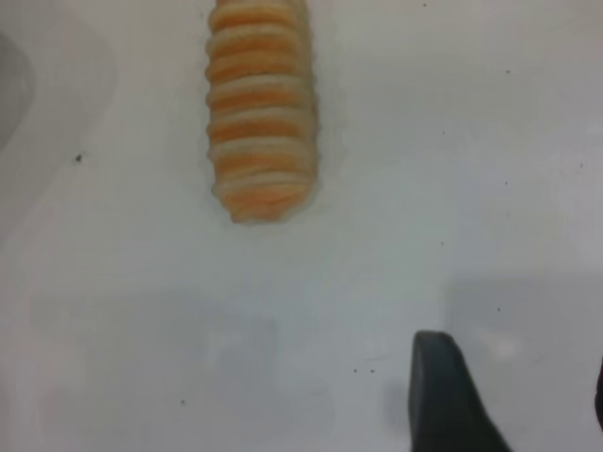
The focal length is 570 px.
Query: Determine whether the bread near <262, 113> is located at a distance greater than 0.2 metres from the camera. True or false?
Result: true
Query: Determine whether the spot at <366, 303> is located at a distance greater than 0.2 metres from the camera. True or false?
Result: true
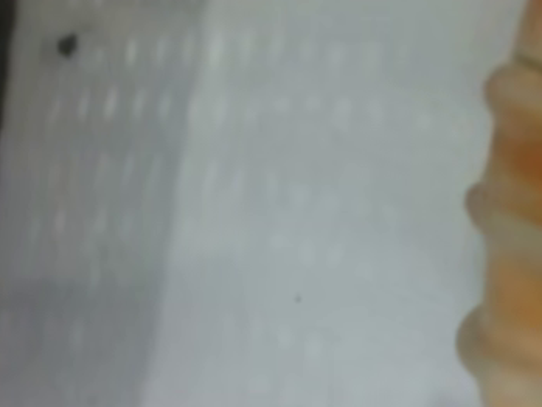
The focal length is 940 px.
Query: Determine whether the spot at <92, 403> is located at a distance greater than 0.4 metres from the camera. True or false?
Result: false
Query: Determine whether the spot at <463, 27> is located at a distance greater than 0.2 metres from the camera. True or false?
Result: false
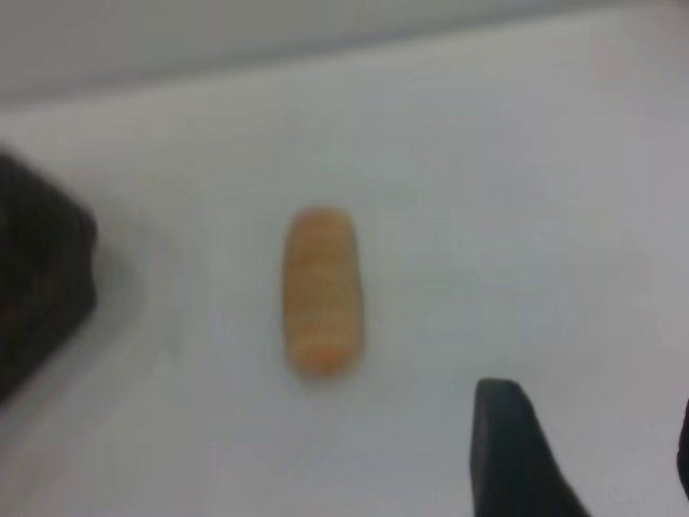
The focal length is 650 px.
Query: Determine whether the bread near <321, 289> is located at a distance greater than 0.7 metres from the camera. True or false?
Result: false
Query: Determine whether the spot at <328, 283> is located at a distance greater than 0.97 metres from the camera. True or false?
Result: false
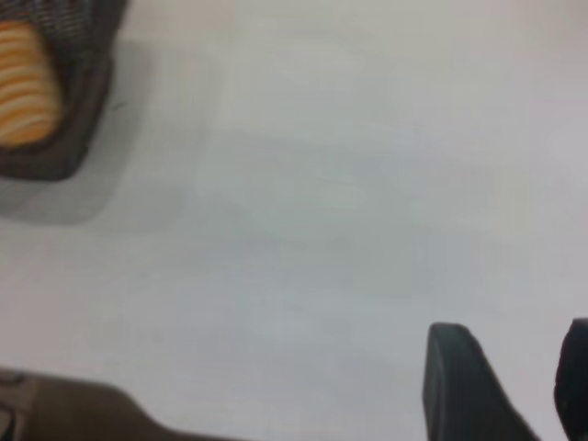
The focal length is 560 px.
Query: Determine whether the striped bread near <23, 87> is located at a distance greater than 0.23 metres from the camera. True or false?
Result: true
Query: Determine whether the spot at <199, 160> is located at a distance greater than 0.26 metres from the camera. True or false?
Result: true
